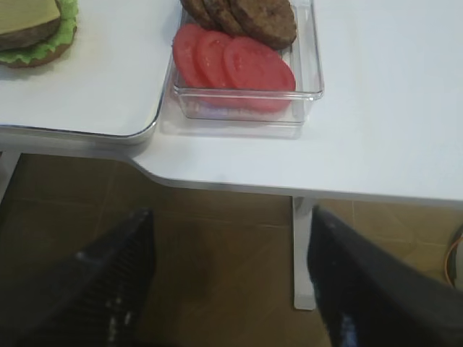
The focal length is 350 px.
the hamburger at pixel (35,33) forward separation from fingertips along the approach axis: 26.3 cm.
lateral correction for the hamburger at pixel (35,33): Left.
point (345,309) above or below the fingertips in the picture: Below.
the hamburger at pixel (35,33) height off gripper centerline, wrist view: 5.7 cm up.
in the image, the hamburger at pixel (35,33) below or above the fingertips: Above.
